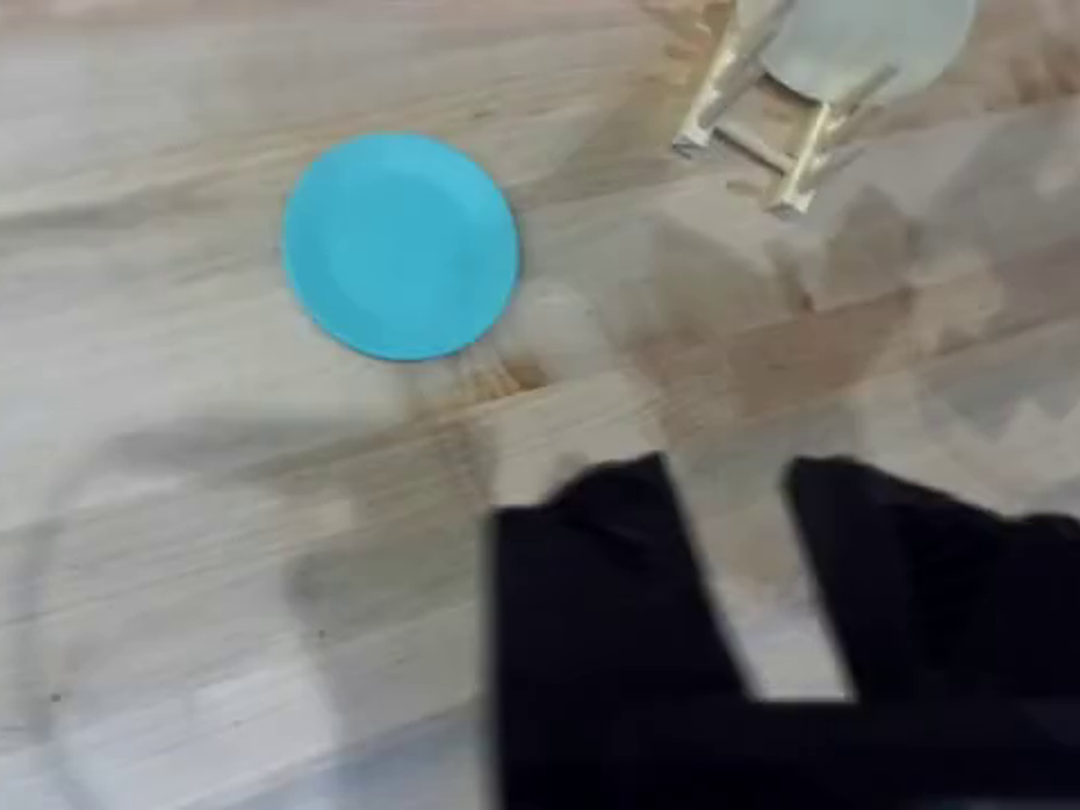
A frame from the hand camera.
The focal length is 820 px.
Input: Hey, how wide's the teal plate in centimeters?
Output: Probably around 11.4 cm.
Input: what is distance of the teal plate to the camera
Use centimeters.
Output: That's 40.6 cm.
